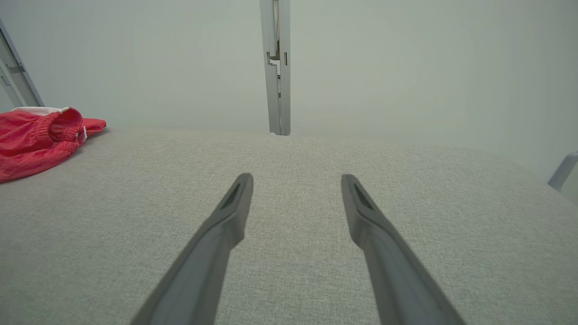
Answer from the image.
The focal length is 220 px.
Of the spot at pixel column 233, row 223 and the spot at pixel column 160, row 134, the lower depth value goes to the spot at pixel column 233, row 223.
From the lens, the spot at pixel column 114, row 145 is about 43.6 cm away.
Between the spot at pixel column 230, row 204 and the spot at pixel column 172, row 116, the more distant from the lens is the spot at pixel column 172, row 116.
